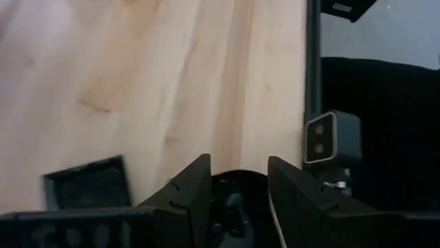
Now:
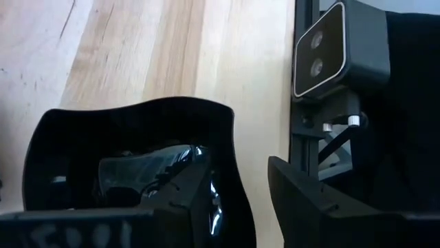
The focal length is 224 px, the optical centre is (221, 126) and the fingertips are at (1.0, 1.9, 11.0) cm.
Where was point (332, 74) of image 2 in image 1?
[328, 156]
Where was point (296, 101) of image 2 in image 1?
[306, 164]
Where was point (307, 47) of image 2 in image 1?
[313, 132]
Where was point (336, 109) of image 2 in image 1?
[331, 175]
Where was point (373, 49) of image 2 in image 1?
[352, 143]
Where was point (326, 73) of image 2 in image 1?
[324, 154]
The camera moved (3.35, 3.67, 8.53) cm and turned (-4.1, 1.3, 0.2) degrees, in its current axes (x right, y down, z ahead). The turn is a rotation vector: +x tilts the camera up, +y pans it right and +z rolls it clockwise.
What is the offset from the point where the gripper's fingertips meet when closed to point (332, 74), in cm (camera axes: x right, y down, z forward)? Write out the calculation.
In image 1: (328, 156)
Lens distortion: small
Without the rotation = (328, 156) rotated by (4.1, -1.3, -0.2) degrees = (321, 139)
Parallax in y = 139 - 74 = 65 px
Pixels from centre = 139 - 126 = 13 px
Depth = (focal length * move down - pixels from centre * move ahead) / parallax = (224 * 3.67 - 13 * 8.53) / 65 = (822.08 - 110.89) / 65 = 711.19 / 65 = 10.9 cm
Right of the camera = (x - centre x) * depth / focal length = (332 - 221) * 10.9 / 224 = 5.4 cm
Down from the camera = (y - centre y) * depth / focal length = (74 - 126) * 10.9 / 224 = -2.5 cm
Offset = (right, down, depth) - fingertips = (5.4, -2.5, 10.9) - (1.0, 1.9, 11.0) = (4.4, -4.4, -0.1) cm
Between the fingers? no
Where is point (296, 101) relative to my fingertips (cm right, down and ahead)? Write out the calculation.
In image 1: (306, 164)
Lens distortion: small
Without the rotation = (306, 164) rotated by (4.1, -1.3, -0.2) degrees = (300, 147)
Parallax in y = 147 - 101 = 46 px
Pixels from centre = 147 - 126 = 21 px
Depth = (focal length * move down - pixels from centre * move ahead) / parallax = (224 * 3.67 - 21 * 8.53) / 46 = (822.08 - 179.13) / 46 = 642.95 / 46 = 14.0 cm
Right of the camera = (x - centre x) * depth / focal length = (296 - 221) * 14.0 / 224 = 4.7 cm
Down from the camera = (y - centre y) * depth / focal length = (101 - 126) * 14.0 / 224 = -1.6 cm
Offset = (right, down, depth) - fingertips = (4.7, -1.6, 14.0) - (1.0, 1.9, 11.0) = (3.7, -3.5, 3.0) cm
Between the fingers? no
